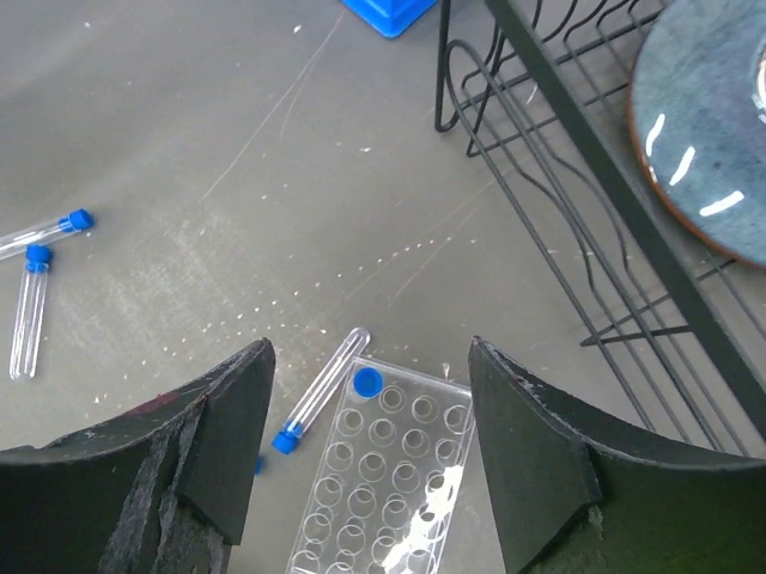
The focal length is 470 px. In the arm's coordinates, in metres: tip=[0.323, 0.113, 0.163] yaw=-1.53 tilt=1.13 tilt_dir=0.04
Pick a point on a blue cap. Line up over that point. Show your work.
Blue cap: pixel (366, 382)
Going straight down, the gripper lands at: (371, 371)
Gap right in the picture: about -0.002 m
Gap up in the picture: about -0.005 m
Picture right, in the arm's axes = (cos(yaw), sin(yaw)) = (cos(-1.53), sin(-1.53)) = (0.041, -0.999)
Picture up, in the arm's axes = (-sin(yaw), cos(yaw)) = (0.999, 0.041)
Move = gap right * picture right + gap up * picture up = -0.002 * (0.041, -0.999) + (-0.005) * (0.999, 0.041) = (-0.005, 0.002) m
Goal = tip + move = (0.323, 0.113) + (-0.005, 0.002) = (0.318, 0.115) m
Length of the move = sqrt((-0.005)^2 + 0.002^2) = 0.005 m
Lined up before the move (within 0.02 m)? 0.005 < 0.02, so yes
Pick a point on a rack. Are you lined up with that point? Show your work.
Rack: pixel (395, 483)
Going straight down, the gripper lands at: (371, 371)
Gap right in the picture: about 0.014 m
Gap up in the picture: about -0.058 m
Picture right, in the arm's axes = (cos(yaw), sin(yaw)) = (cos(-1.53), sin(-1.53)) = (0.041, -0.999)
Picture up, in the arm's axes = (-sin(yaw), cos(yaw)) = (0.999, 0.041)
Move = gap right * picture right + gap up * picture up = 0.014 * (0.041, -0.999) + (-0.058) * (0.999, 0.041) = (-0.057, -0.016) m
Goal = tip + move = (0.323, 0.113) + (-0.057, -0.016) = (0.266, 0.097) m
Length of the move = sqrt((-0.057)^2 + (-0.016)^2) = 0.059 m
Lined up (within 0.02 m)? 0.059 >= 0.02, so no
